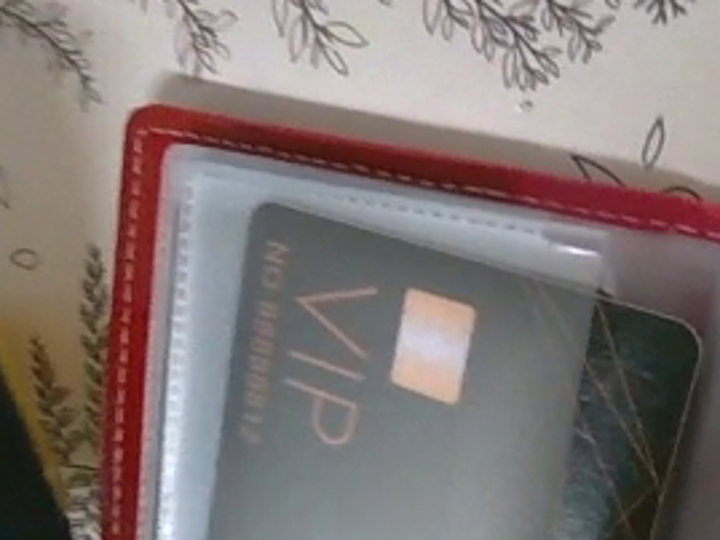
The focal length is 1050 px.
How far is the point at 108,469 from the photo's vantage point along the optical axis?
161mm

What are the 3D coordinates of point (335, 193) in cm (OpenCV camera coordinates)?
(-0.3, -0.9, 13.2)

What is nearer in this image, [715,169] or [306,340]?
[715,169]

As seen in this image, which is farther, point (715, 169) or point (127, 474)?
point (127, 474)

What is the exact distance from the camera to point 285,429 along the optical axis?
140 mm

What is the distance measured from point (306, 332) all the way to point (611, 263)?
0.142ft

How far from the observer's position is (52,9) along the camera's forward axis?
0.526ft

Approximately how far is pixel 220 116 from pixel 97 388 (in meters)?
0.049

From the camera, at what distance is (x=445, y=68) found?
12.2 cm

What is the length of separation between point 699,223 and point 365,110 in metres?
0.044

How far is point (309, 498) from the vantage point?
0.455 feet

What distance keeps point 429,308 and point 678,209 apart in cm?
3.2

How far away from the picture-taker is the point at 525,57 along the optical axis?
0.115 m

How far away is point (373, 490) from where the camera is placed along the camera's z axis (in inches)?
5.20

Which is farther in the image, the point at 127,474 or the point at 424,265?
the point at 127,474

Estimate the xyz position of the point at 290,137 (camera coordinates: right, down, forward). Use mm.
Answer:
(-9, -17, 136)

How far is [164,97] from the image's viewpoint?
14.8 cm
